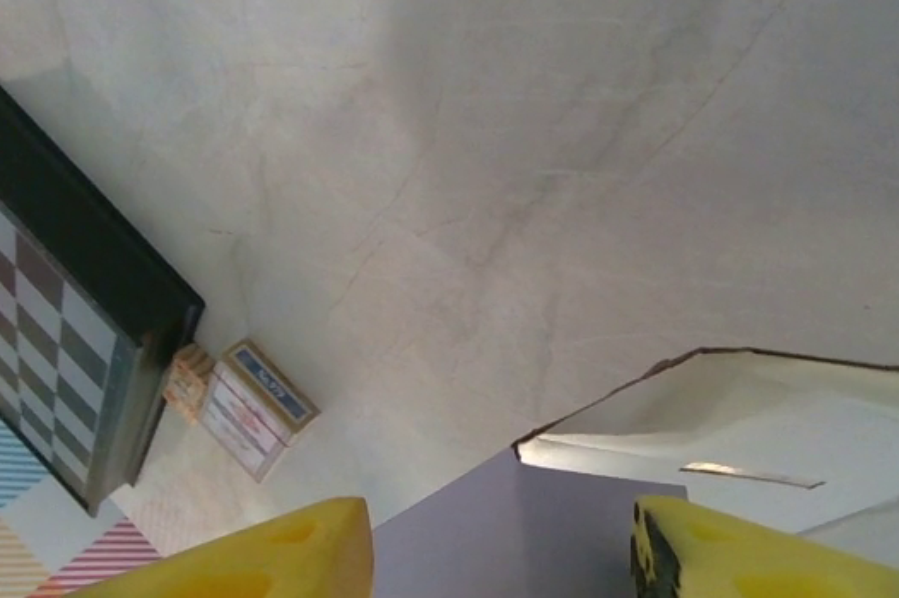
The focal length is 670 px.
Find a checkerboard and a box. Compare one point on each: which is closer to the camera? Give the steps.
Checkerboard: pixel (38, 345), depth ≈ 43.6 cm
Box: pixel (253, 412), depth ≈ 36.2 cm
Comparison: 36.2 < 43.6
Closer to the camera: box
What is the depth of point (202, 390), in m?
0.396
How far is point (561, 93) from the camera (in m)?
0.193
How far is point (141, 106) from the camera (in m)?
0.312
